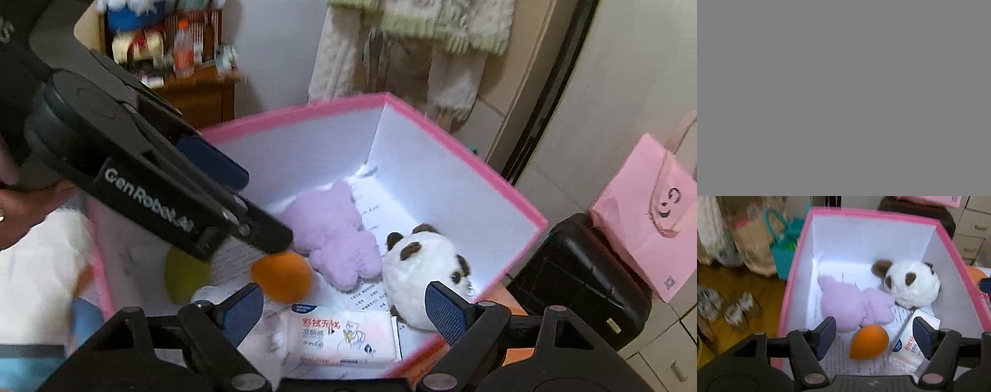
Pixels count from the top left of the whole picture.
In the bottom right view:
The physical width of the orange ball located at <869, 342> comes out to 44 millimetres.
For the panda plush located at <911, 283> versus the orange ball located at <869, 342>, closer to the camera is the orange ball.
